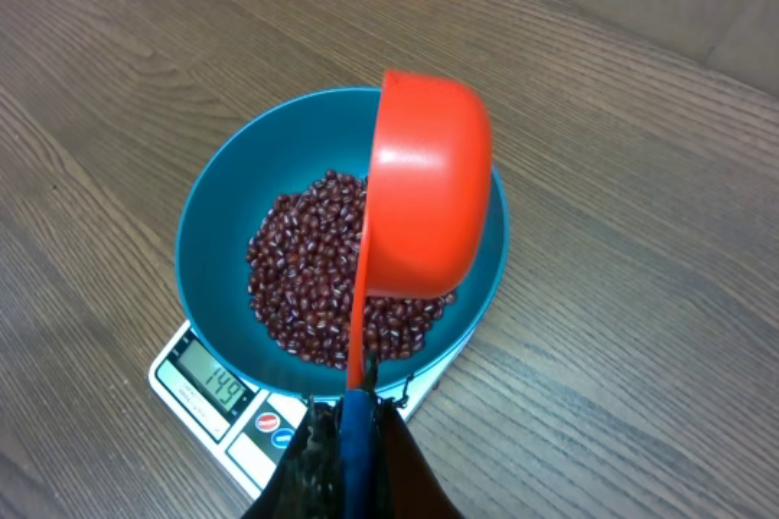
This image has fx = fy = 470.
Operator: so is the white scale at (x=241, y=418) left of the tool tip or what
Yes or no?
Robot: Yes
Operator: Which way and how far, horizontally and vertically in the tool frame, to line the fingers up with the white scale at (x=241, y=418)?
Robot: Left 79 mm / down 140 mm
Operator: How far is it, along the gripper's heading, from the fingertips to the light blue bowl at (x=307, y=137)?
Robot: About 215 mm
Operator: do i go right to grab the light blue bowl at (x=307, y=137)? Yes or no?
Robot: No
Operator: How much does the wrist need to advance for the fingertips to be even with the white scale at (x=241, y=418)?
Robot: About 149 mm
